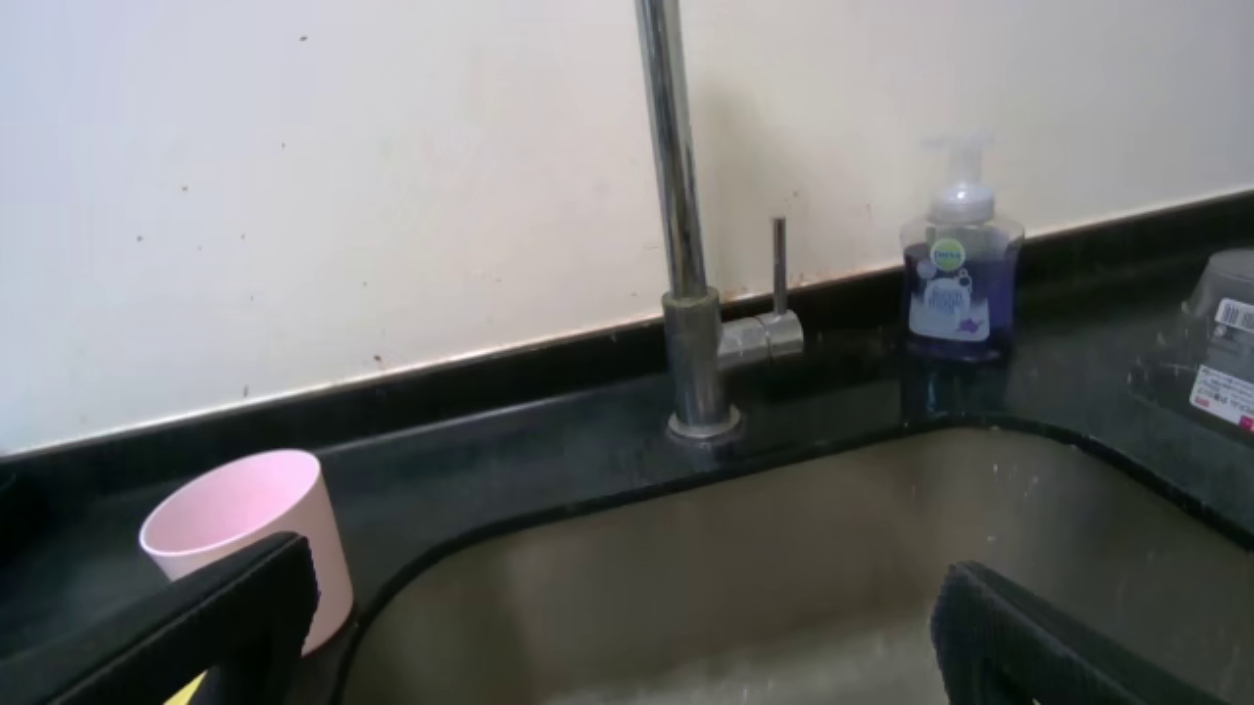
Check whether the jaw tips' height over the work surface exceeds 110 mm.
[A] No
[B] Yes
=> B
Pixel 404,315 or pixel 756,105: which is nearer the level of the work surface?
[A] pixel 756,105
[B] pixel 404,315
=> B
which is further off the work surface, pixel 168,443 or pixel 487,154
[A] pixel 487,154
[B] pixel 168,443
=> A
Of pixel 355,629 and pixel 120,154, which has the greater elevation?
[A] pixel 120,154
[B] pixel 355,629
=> A
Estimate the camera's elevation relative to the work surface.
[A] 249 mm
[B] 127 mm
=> A
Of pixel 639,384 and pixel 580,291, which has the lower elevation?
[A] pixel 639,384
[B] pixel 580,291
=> A
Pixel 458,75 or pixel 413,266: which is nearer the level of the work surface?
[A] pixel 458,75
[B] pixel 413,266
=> B
